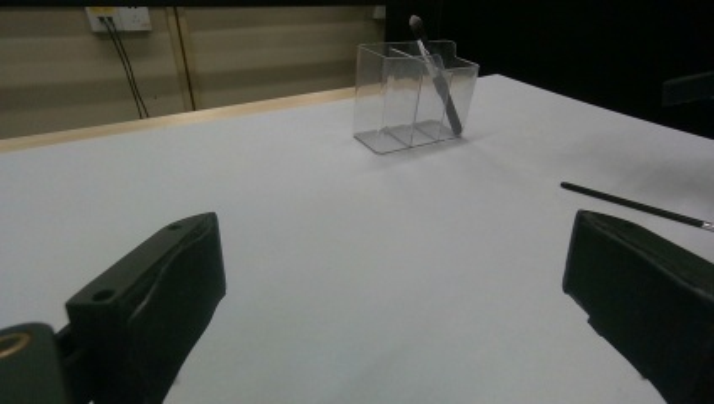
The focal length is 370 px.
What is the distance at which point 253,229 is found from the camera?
0.276 metres

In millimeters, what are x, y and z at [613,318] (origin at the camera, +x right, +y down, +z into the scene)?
(54, 25, 77)

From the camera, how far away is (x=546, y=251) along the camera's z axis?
0.911ft

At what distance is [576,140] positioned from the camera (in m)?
0.461

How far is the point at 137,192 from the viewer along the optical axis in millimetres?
305

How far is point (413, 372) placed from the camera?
0.189 meters

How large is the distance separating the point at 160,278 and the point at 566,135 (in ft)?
1.704

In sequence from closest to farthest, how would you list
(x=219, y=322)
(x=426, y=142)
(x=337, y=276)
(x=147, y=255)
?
(x=147, y=255), (x=219, y=322), (x=337, y=276), (x=426, y=142)

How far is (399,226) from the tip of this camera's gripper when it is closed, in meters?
0.180

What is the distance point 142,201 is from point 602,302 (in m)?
0.317

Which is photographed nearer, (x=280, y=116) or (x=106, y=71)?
(x=280, y=116)

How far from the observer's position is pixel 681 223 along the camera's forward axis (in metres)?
0.321

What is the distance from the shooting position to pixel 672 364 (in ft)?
0.209

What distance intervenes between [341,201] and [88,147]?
26.6 cm

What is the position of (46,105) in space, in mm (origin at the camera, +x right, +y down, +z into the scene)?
(-990, -309, 1152)

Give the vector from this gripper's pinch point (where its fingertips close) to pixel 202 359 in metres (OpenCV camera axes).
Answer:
(-0.089, 0.074, 0.074)

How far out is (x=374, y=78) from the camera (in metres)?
0.362

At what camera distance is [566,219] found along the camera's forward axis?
31.5 centimetres

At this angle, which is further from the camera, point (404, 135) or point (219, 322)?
point (404, 135)

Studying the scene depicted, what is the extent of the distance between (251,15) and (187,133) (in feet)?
4.035

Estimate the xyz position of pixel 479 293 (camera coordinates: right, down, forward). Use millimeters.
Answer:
(79, 60, 238)

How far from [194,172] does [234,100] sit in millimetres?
1321

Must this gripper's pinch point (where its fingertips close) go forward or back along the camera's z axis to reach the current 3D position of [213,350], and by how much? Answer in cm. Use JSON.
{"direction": "forward", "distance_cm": 7.8}

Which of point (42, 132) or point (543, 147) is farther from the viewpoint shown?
point (42, 132)

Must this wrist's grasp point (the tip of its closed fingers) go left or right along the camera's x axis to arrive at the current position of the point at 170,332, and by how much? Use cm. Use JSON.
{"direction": "left", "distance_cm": 4.5}

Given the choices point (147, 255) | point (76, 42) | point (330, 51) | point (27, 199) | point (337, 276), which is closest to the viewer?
point (147, 255)

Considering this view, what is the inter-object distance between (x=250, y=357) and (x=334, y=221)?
127 millimetres
